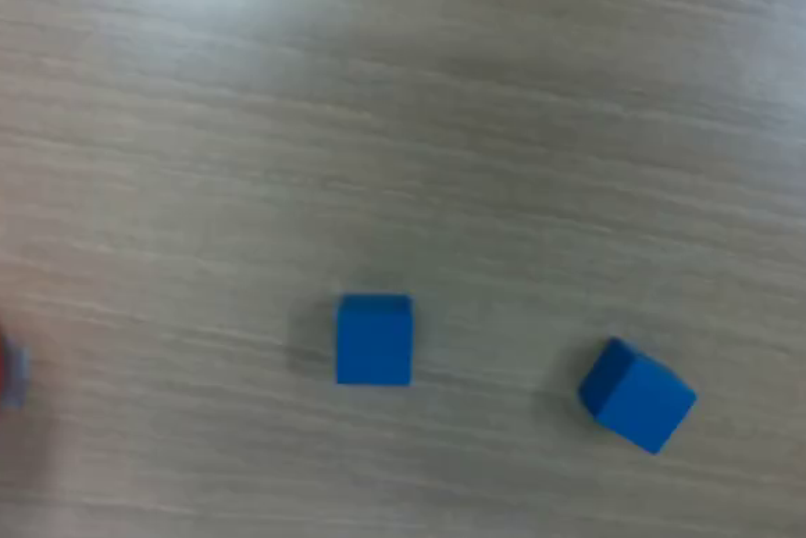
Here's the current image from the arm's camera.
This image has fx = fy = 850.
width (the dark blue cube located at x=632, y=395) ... 3.4 cm
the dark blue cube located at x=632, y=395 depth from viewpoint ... 28.4 cm
